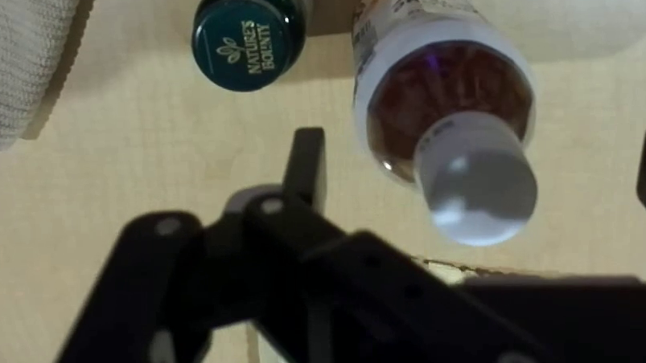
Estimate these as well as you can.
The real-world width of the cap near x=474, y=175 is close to 29 mm.
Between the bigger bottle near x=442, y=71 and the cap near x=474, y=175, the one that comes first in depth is the cap.
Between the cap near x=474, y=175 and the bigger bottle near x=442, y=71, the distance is 46 mm.
